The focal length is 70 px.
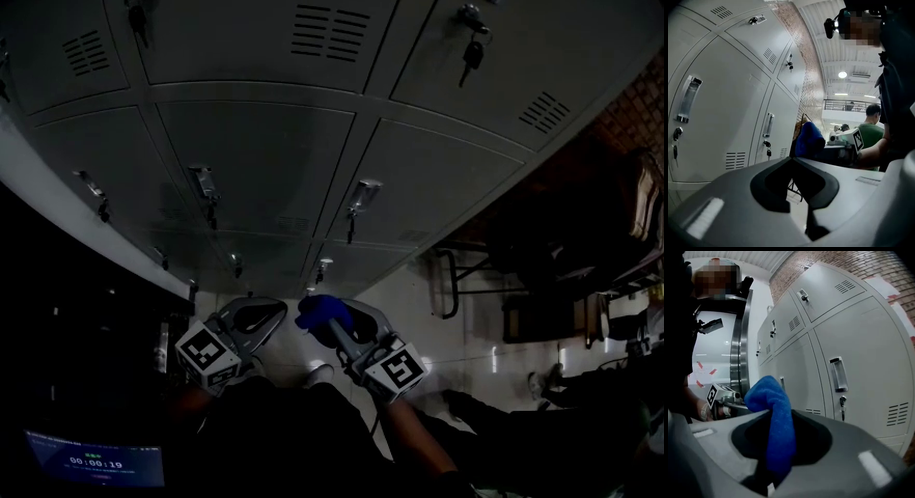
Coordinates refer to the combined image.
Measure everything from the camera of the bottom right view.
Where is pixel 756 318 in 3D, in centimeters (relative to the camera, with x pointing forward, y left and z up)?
(83.7, 49.5, 83.6)

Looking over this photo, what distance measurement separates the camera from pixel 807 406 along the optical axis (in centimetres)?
30.5

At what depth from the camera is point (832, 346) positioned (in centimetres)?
22.9

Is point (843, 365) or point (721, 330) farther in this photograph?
point (721, 330)

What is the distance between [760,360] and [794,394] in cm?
52.3

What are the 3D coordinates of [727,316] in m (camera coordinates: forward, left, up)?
(0.796, 1.101, 1.057)

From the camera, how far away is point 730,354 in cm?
75.1

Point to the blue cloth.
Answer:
[775,429]

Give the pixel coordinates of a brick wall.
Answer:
(898,280)

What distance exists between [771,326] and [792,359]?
0.410 metres

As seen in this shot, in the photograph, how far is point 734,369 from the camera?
2.441ft

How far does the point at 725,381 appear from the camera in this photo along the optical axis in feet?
2.143

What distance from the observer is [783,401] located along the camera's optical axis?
9.5 cm

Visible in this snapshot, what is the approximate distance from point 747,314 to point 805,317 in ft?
3.595

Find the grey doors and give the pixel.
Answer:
(855, 376)

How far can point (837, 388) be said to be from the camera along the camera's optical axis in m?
0.220

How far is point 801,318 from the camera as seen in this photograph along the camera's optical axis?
312mm

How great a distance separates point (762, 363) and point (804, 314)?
53.0cm

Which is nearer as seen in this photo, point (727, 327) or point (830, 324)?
point (830, 324)

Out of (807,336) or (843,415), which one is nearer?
(843,415)
